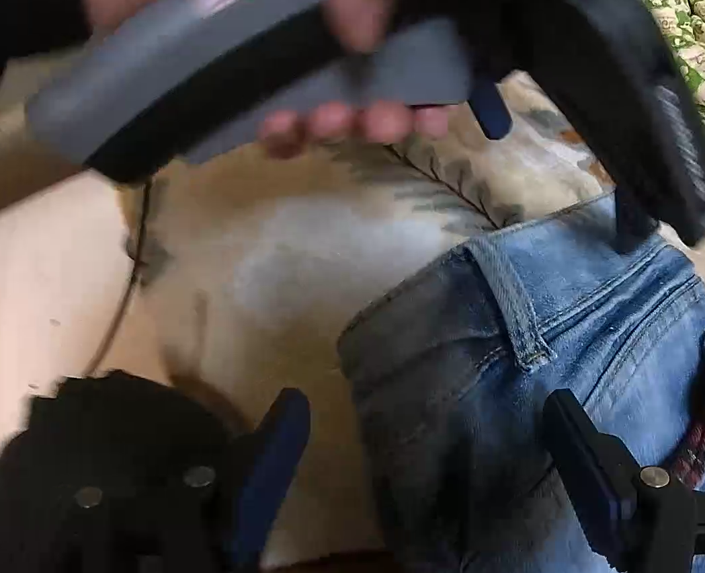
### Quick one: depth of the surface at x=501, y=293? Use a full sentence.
In this image, the depth of the surface at x=501, y=293 is roughly 12.7 cm.

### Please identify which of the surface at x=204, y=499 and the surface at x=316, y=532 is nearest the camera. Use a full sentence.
Between the surface at x=204, y=499 and the surface at x=316, y=532, the one closer to the camera is the surface at x=204, y=499.

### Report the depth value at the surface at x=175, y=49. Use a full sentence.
The z-distance from the camera to the surface at x=175, y=49 is 7.5 cm.

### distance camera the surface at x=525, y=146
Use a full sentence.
From the lens, the surface at x=525, y=146 is about 25.9 cm away.

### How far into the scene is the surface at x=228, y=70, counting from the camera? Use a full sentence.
The image puts the surface at x=228, y=70 at a depth of 8.5 cm.

